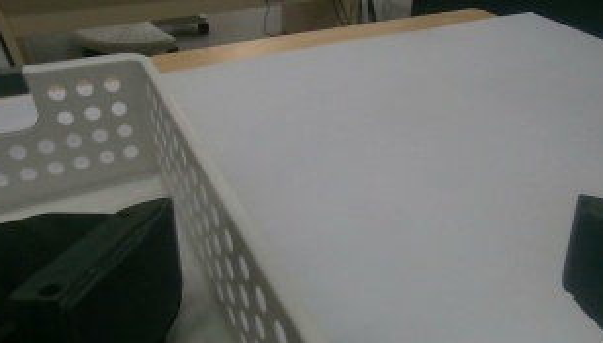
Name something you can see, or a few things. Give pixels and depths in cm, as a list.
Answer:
- basket wall (106,130): 27.4 cm

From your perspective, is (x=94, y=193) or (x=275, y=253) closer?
(x=275, y=253)

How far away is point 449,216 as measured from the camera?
0.278 meters

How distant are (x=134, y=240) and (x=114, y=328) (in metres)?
0.016

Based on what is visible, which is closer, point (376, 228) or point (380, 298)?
point (380, 298)

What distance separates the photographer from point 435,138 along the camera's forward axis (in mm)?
354

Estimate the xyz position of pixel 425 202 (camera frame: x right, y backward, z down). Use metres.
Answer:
(0.086, -0.289, 0.022)

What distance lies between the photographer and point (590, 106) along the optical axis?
41.0 cm

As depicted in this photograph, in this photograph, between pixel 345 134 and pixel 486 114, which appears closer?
pixel 345 134

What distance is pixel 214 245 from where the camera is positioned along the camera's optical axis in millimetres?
190

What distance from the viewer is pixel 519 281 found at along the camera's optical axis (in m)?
0.236

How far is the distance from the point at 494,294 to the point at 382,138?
6.36 inches

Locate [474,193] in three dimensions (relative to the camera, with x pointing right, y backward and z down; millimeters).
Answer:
(125, -298, 16)

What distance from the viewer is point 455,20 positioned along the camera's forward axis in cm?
66.2

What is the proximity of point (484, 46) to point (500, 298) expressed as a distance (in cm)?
39.4

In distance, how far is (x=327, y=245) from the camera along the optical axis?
255 mm

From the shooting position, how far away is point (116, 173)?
290 mm

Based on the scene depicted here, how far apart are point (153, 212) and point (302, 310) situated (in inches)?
2.20
